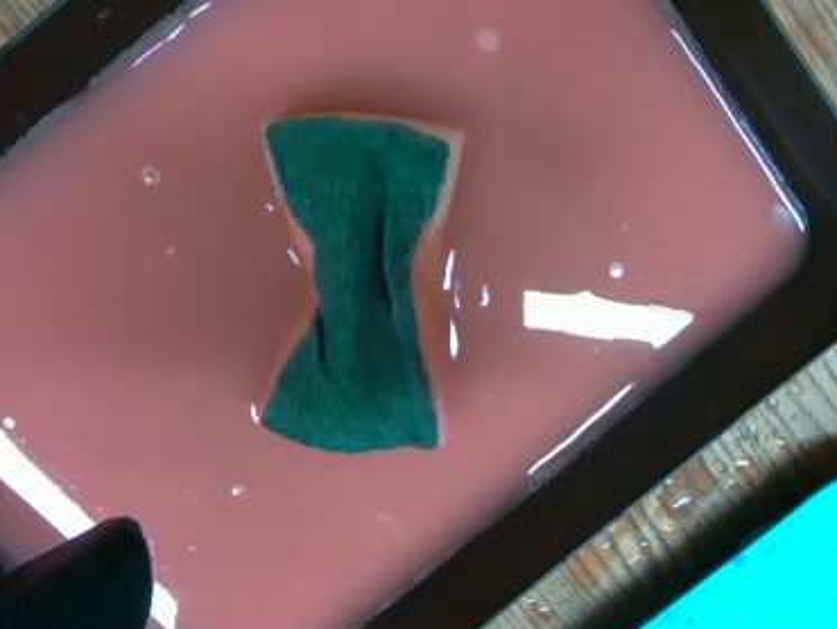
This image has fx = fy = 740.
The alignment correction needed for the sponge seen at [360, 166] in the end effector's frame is 3.6 centimeters left and 2.1 centimeters up.
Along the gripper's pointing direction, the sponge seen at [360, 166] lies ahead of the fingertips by 11.0 centimeters.
